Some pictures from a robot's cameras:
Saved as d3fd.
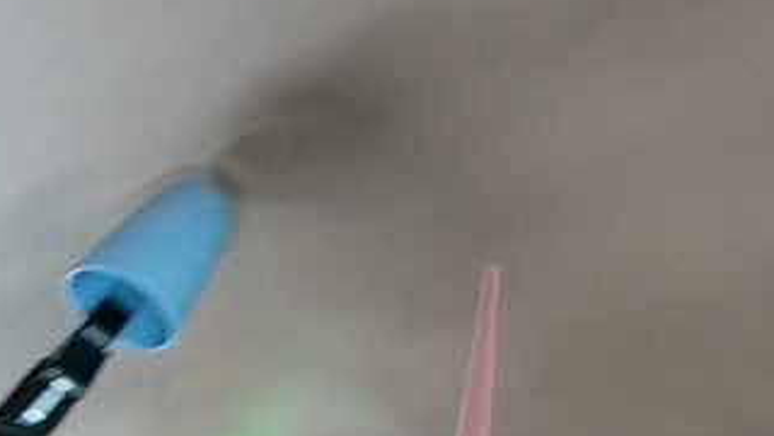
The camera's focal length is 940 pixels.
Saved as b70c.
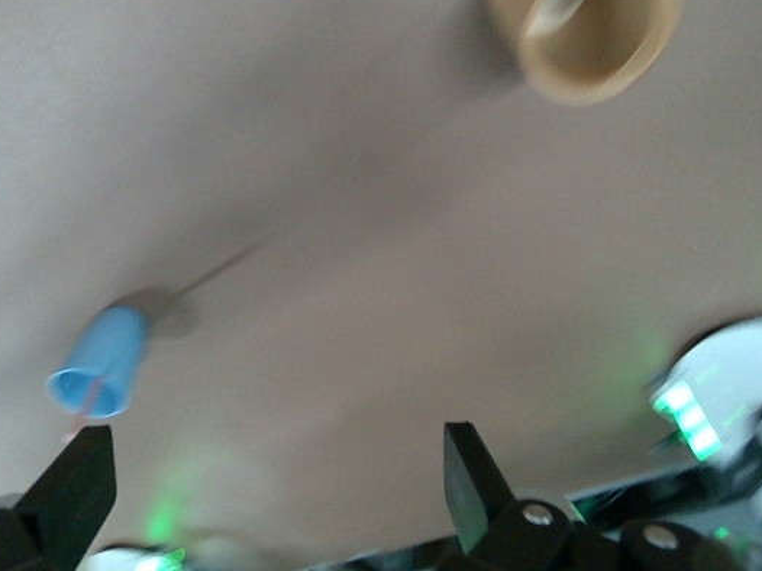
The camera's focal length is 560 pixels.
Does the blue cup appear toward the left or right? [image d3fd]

Left.

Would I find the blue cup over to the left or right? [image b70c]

Left.

